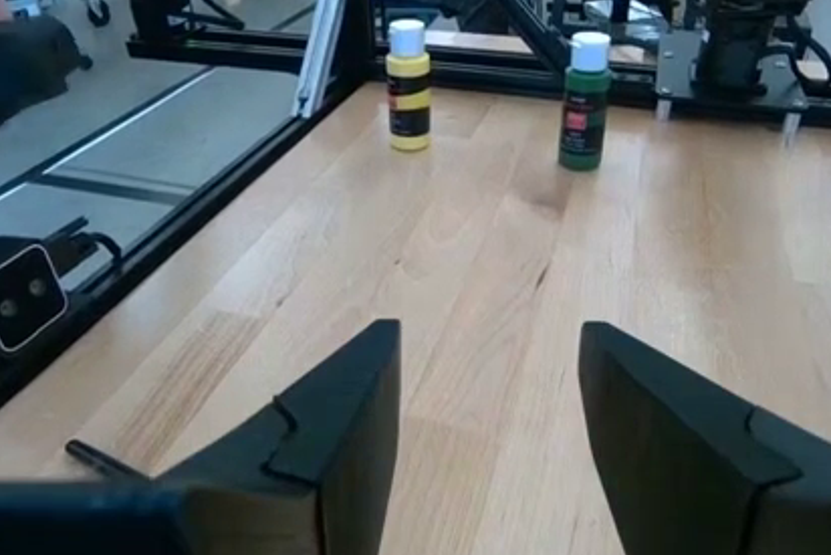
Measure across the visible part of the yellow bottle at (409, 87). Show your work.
Physical size: about 10.0 cm
Edges: (405, 20), (413, 149)
Size in the image = sqrt((413 - 405)^2 + (149 - 20)^2) = 129 px
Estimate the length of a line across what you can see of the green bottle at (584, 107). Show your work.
Physical size: about 10.1 cm
Edges: (579, 170), (592, 34)
Size in the image = sqrt((592 - 579)^2 + (170 - 34)^2) = 137 px
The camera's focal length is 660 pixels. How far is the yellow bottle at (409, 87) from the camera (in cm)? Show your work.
Distance = focal length * physical size / size in the image = 660 * 10.0 / 129 = 51.2 cm
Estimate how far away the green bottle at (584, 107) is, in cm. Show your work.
Distance = focal length * physical size / size in the image = 660 * 10.1 / 137 = 48.7 cm
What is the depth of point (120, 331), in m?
0.356
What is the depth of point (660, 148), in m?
0.541
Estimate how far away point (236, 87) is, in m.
2.981
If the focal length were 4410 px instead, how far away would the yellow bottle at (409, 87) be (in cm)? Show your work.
Distance = focal length * physical size / size in the image = 4410 * 10.0 / 129 = 341.9 cm
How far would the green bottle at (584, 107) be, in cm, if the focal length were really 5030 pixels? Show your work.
Distance = focal length * physical size / size in the image = 5030 * 10.1 / 137 = 370.8 cm
